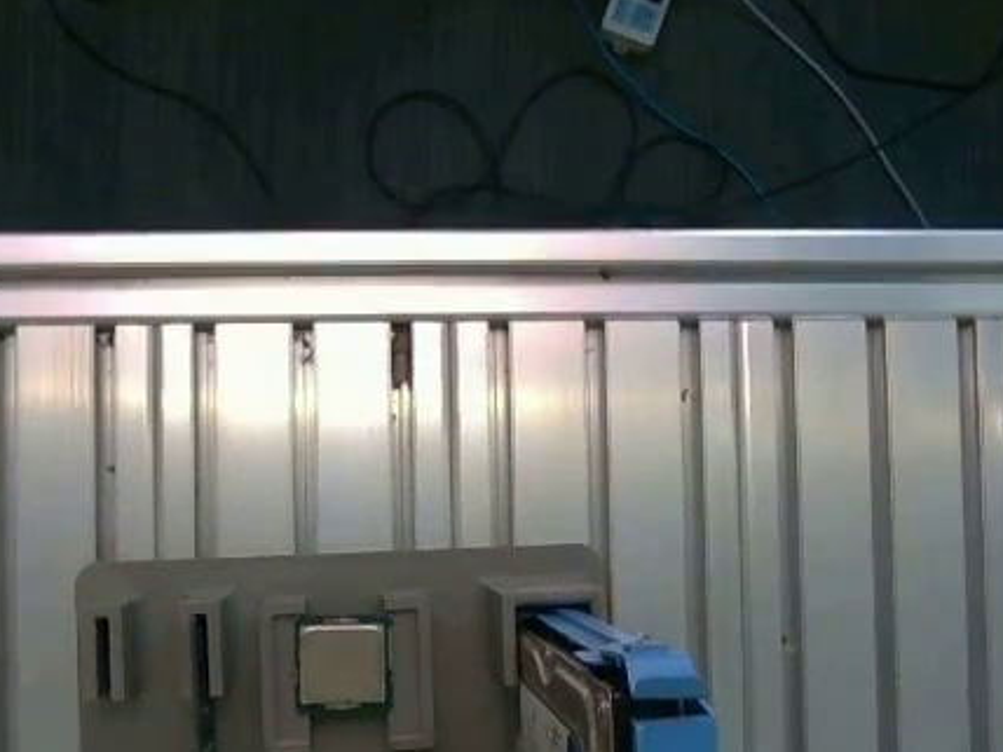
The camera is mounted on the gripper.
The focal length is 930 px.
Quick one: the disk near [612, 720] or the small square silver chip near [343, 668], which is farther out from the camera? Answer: the small square silver chip
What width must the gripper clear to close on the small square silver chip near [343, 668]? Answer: approx. 3.3 cm
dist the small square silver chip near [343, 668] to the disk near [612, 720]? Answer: approx. 15.0 cm
